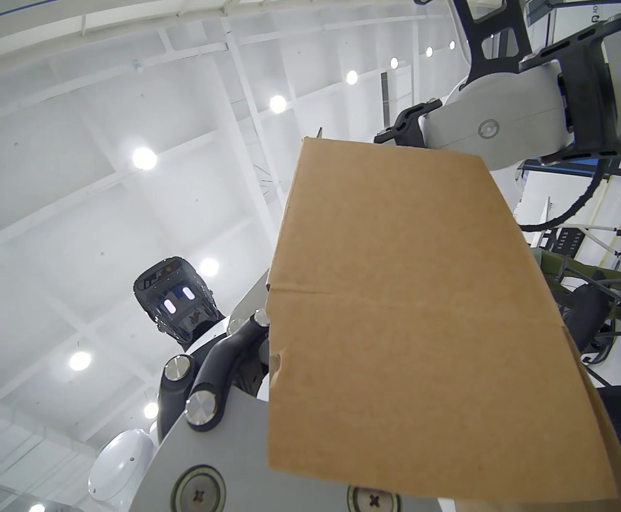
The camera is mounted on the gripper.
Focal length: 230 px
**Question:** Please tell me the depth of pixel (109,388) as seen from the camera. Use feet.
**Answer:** 11.4

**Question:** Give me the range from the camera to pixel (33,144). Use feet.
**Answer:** 7.4

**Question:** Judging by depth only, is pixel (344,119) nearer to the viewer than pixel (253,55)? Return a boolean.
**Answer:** False

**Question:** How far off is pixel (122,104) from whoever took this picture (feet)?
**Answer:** 8.3

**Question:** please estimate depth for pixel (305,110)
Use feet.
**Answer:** 11.6

